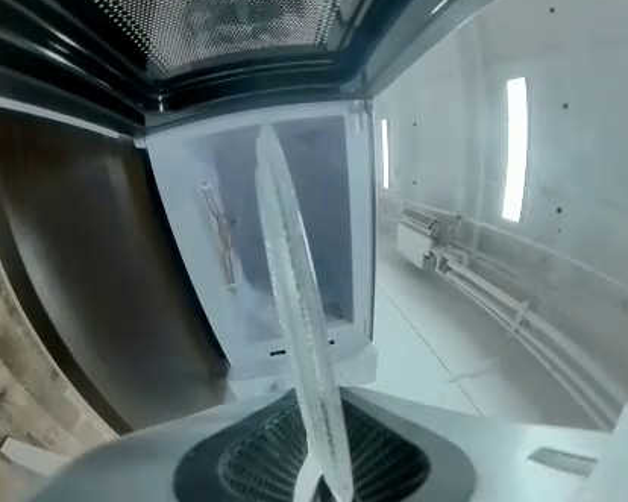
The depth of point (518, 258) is 2.29 m.
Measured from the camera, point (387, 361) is 2.06 m away.
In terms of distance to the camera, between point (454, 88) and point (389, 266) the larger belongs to point (389, 266).
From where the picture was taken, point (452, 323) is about 2.44 m away.
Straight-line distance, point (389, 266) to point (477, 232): 1.58 m.
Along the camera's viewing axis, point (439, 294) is 3.03 m out.
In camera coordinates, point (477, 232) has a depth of 2.88 m.
